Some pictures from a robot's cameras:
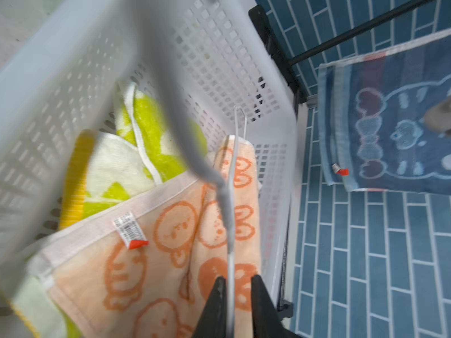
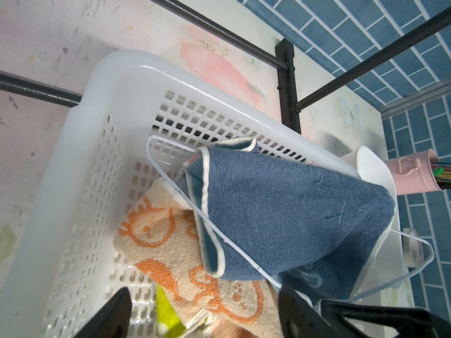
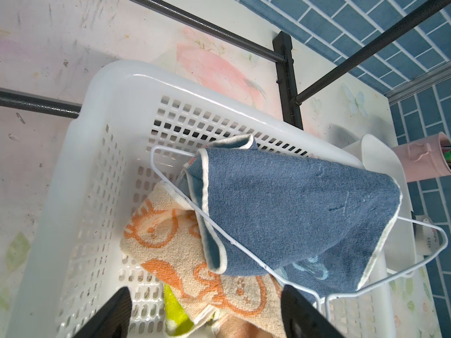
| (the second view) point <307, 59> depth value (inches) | 20.1 |
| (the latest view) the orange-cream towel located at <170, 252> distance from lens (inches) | 6.0 |
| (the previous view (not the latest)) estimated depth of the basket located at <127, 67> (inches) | 5.1 |
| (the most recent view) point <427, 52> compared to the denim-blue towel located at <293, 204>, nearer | denim-blue towel located at <293, 204> |
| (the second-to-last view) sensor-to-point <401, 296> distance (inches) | 20.7 |
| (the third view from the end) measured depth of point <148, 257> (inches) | 6.9 |
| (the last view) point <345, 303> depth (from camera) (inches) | 9.9 |
